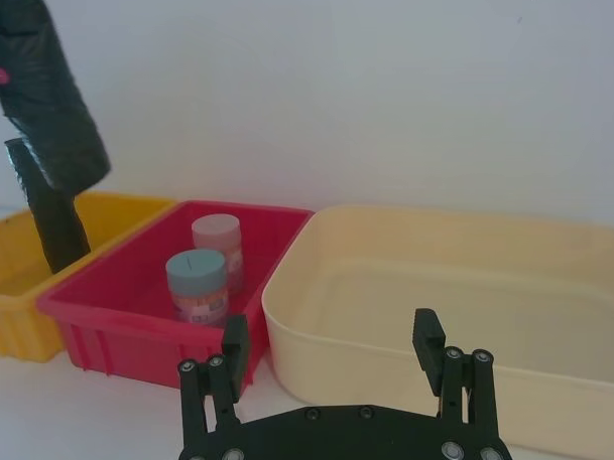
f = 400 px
> What's farther from the viewpoint: the red bin at x=111, y=314 or point x=548, y=376? Reply in plain English.
The red bin at x=111, y=314 is the farther one.
> Tell me which of point x=553, y=245 and point x=142, y=439 sits nearer to the lens. Reply in plain English.
Should be point x=142, y=439.
> Any idea how far the red bin at x=111, y=314 is from point x=388, y=222 (cm)? Roughly is fine. Reply in plain English.
About 31 cm.
